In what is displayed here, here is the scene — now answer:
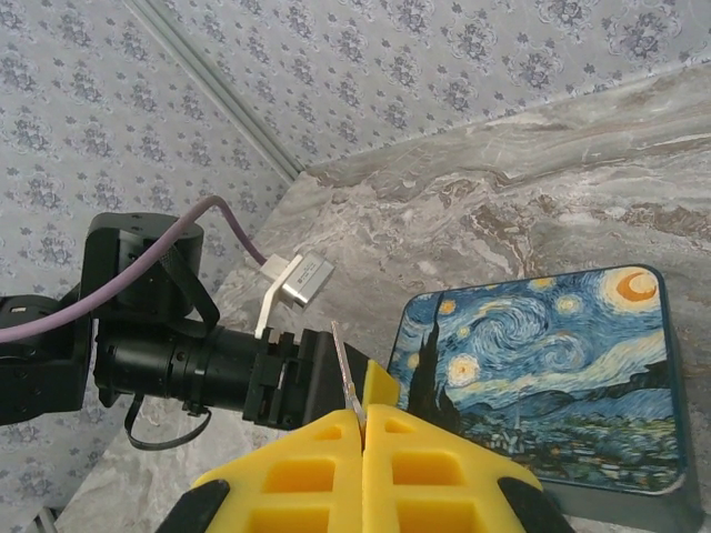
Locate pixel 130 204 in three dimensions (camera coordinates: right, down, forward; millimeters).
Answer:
(-385, -106, 734)

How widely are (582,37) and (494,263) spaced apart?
11.44 inches

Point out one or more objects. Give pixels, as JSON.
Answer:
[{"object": "key", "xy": [344, 368]}]

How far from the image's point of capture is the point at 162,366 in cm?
27.0

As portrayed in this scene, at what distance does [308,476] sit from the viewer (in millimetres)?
73

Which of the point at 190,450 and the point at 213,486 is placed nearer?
the point at 213,486

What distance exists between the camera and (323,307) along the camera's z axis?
54.7cm

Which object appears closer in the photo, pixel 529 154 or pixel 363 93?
pixel 529 154

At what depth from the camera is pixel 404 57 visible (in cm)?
61.1

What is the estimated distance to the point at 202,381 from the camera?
27.0 cm

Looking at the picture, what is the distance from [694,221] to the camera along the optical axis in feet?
1.082

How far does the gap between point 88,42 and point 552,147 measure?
0.720 meters

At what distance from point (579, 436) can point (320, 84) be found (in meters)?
0.669

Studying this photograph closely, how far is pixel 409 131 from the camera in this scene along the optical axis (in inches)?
28.38

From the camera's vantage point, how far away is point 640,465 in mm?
192

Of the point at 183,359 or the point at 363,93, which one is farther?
the point at 363,93

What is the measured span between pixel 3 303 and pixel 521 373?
1.069ft

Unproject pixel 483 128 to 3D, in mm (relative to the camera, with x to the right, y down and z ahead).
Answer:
(174, -191, 594)
